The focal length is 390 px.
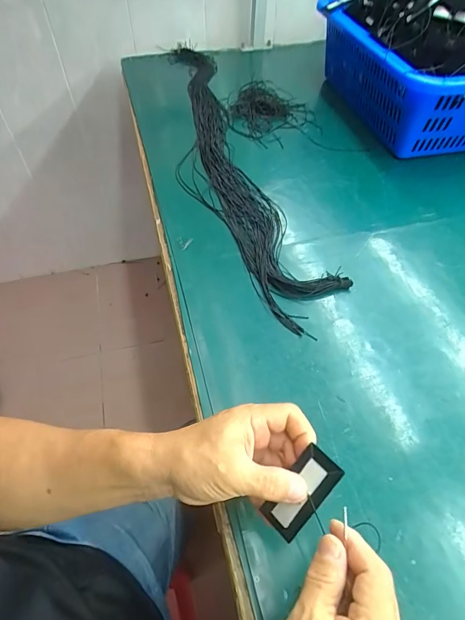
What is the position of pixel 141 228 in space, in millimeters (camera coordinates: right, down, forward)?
(-360, -324, 1538)

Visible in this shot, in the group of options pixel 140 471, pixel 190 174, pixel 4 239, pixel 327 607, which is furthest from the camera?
pixel 4 239

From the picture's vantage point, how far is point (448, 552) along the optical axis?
337 mm

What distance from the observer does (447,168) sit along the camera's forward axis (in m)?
0.70

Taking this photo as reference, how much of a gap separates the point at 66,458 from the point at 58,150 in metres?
1.20

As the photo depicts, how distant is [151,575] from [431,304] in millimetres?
498

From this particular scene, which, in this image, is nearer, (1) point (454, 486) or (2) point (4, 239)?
(1) point (454, 486)

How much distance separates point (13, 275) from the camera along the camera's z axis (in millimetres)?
1484

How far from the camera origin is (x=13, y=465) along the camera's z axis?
0.33 meters

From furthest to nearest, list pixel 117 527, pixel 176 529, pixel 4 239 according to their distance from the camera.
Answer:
1. pixel 4 239
2. pixel 176 529
3. pixel 117 527

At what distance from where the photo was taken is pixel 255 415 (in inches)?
12.59

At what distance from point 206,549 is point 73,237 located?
1.17 meters

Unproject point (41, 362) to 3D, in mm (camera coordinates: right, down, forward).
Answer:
(-670, 183, 1362)

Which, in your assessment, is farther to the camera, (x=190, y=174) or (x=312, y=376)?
(x=190, y=174)

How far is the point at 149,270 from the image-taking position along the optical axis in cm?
159.8

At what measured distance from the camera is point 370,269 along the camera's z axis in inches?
21.60

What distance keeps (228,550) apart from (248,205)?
0.47 m

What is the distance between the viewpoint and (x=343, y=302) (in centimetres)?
51.0

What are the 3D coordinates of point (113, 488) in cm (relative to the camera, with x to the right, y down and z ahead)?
(-9.8, 14.8, 32.0)

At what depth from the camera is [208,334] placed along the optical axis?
47.6cm

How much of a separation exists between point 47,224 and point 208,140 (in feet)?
2.98

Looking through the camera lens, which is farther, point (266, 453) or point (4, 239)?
point (4, 239)

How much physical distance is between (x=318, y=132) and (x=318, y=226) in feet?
0.94
